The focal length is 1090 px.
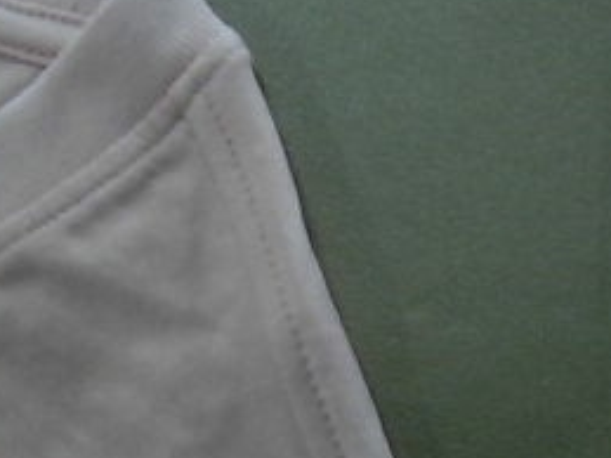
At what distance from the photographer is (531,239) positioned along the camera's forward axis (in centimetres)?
15.9

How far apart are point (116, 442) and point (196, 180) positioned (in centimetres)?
4.2

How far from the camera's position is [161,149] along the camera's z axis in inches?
6.76

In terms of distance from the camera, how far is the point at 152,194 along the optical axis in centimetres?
17.0

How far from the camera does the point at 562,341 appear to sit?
0.15 meters

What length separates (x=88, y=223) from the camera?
171 mm

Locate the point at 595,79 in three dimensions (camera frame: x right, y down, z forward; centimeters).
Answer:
(4.1, -2.1, 16.2)

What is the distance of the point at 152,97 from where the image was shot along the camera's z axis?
0.17 m

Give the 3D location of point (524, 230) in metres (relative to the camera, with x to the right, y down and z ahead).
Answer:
(0.031, 0.000, 0.159)

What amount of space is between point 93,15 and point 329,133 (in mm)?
44

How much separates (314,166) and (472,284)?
0.03 m

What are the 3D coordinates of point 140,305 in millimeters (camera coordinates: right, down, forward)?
(-25, 12, 167)

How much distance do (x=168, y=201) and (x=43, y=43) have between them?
0.115ft

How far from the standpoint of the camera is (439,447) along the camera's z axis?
0.15m

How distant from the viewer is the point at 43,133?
0.574 ft

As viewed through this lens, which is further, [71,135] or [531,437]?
[71,135]

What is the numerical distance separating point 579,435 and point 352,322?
0.04 m

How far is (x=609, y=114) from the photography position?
0.527ft
